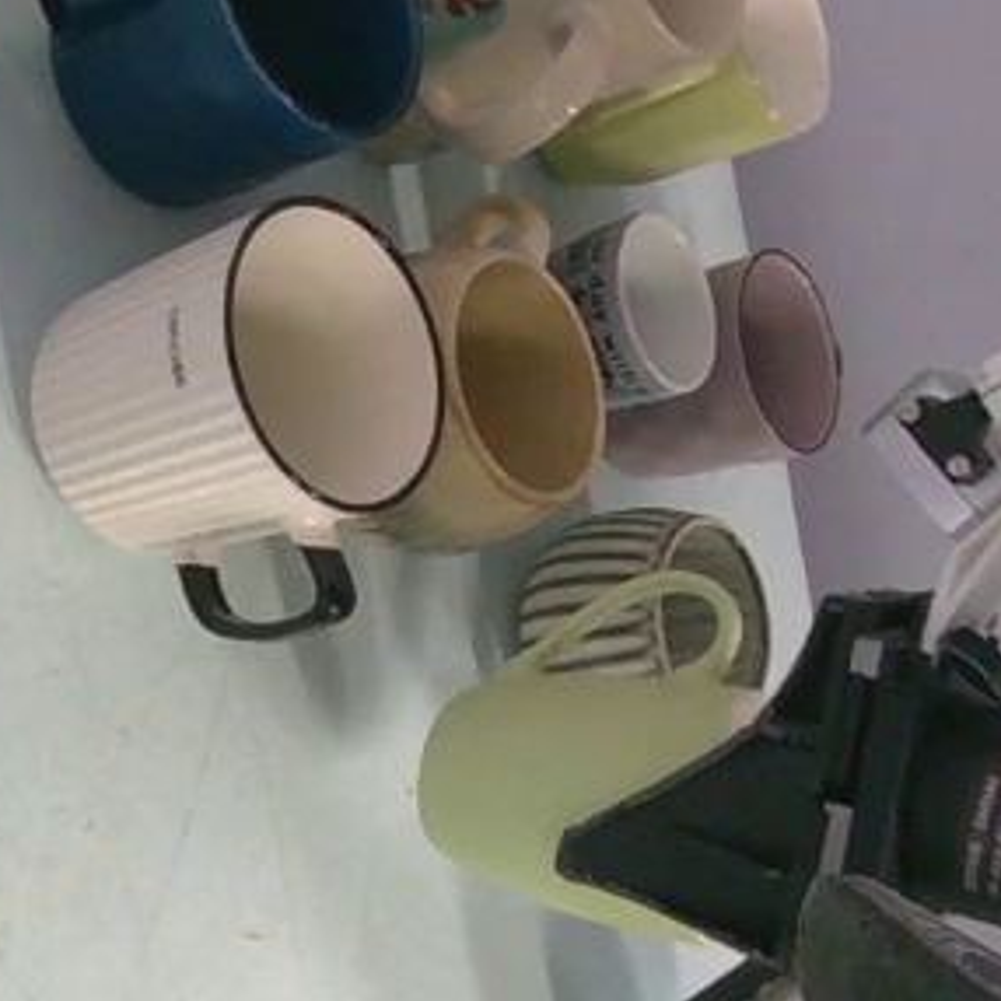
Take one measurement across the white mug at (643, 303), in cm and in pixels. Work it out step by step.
True size ~ 6.7 cm
Edges: (613, 225), (679, 395)
Apparent size = sqrt((679 - 613)**2 + (395 - 225)**2) = 182 px
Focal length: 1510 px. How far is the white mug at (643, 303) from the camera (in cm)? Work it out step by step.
Depth = focal length * true size / apparent size = 1510 * 6.7 / 182 = 55.6 cm
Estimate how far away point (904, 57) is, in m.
0.781
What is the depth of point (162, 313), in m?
0.408
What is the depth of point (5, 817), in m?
0.438
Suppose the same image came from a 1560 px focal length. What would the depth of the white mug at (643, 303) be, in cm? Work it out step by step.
Depth = focal length * true size / apparent size = 1560 * 6.7 / 182 = 57.4 cm
